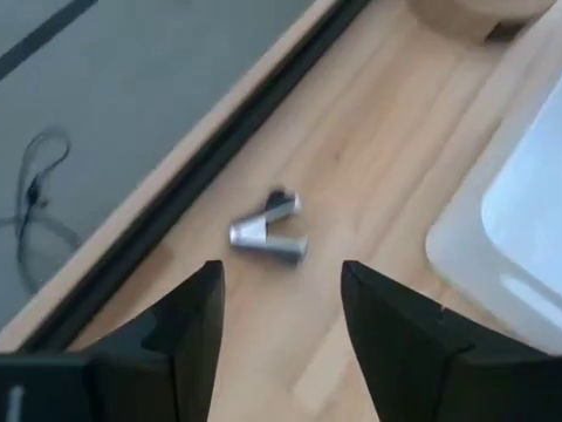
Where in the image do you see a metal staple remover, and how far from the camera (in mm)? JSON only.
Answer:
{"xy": [249, 232], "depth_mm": 268}

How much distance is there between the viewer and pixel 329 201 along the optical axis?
0.990 ft

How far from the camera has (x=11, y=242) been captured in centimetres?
104.4

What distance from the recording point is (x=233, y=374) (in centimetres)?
25.0

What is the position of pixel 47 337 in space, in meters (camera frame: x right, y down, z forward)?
(-0.147, 0.079, 0.226)

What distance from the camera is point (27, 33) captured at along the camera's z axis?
4.292ft

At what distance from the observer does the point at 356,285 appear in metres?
0.095

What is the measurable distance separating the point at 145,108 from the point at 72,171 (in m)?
0.318

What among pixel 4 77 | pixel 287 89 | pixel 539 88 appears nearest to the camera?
pixel 287 89

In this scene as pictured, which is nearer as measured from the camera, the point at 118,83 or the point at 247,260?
the point at 247,260

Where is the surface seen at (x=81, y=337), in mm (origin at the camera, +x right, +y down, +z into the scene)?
(-134, 85, 243)

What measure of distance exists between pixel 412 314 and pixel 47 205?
1.259 m

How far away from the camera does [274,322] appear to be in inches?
10.43

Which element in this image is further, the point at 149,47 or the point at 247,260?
the point at 149,47

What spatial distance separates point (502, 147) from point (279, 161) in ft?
0.609

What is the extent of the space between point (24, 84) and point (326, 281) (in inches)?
55.18

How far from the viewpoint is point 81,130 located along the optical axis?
3.927 feet

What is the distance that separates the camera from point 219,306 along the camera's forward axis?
9.1 cm
